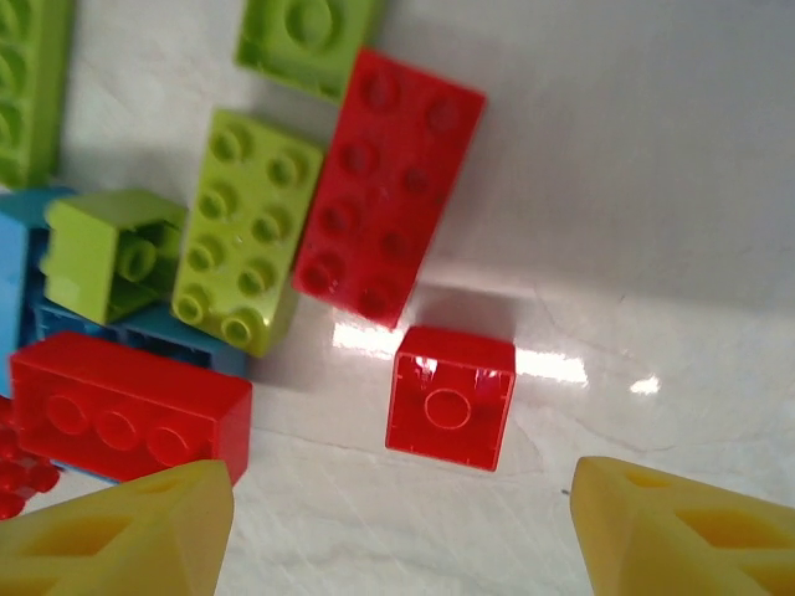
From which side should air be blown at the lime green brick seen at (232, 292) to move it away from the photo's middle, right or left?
right
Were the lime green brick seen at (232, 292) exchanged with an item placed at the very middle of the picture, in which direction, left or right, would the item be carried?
left
